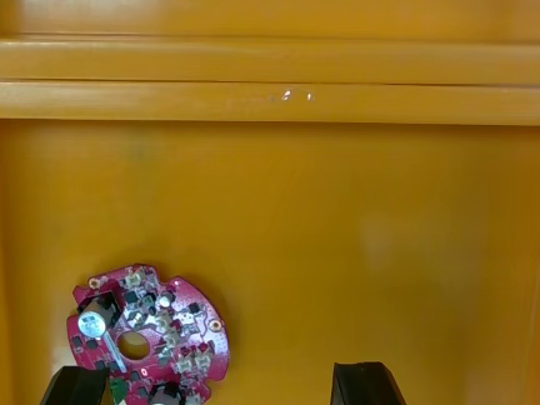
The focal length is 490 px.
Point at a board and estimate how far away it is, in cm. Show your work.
Pixel: (146, 340)
Edge pixels: (90, 278), (208, 397)
Size in the image = √((208 - 90)² + (397 - 278)²) = 168 px
Real size ≈ 9.4 cm
Distance = focal length × real size / size in the image = 490 × 9.4 / 168 = 27.4 cm
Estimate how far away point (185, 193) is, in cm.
26.5
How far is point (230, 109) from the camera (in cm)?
19.2
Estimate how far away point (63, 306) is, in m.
0.277
